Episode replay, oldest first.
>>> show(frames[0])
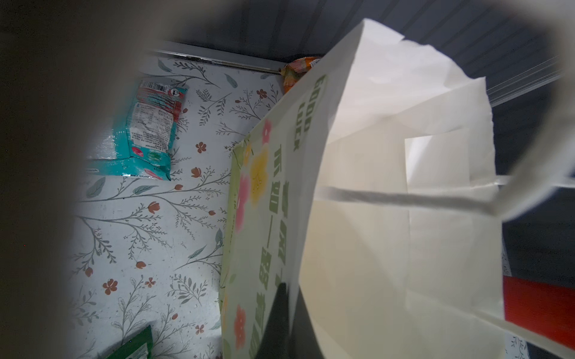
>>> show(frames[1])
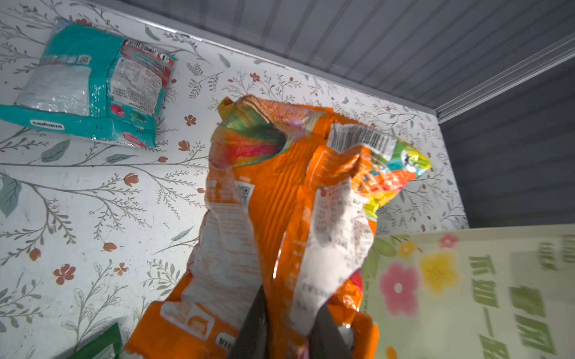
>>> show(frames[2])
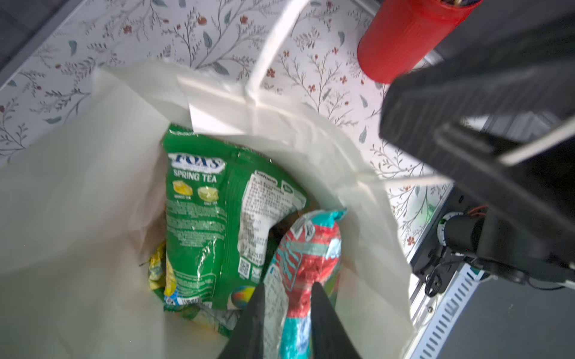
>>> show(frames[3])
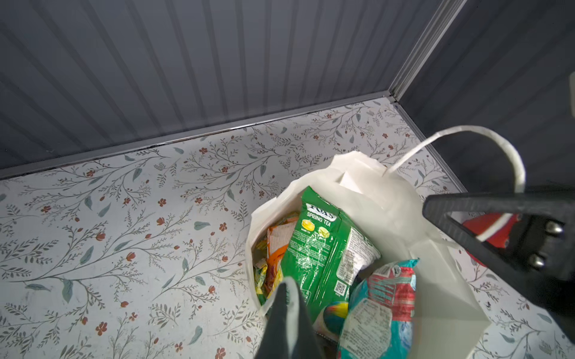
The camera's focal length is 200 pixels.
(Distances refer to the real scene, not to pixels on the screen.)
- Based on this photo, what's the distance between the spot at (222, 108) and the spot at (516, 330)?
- 78.8 centimeters
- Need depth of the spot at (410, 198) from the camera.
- 21.8 centimeters
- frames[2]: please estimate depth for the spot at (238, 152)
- 16.4 centimeters
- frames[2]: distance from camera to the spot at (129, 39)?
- 35.0 centimeters
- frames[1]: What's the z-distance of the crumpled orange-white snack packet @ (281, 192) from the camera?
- 7.9 centimeters
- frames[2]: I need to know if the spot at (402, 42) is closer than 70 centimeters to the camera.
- yes
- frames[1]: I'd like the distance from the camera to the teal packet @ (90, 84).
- 22.0 centimeters
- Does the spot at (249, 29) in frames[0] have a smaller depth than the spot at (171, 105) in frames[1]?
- no
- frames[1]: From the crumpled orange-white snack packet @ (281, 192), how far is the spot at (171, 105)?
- 29.1 centimeters
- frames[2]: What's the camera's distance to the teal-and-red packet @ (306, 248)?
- 12.1 centimeters
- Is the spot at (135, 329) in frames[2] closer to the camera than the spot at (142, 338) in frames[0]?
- yes
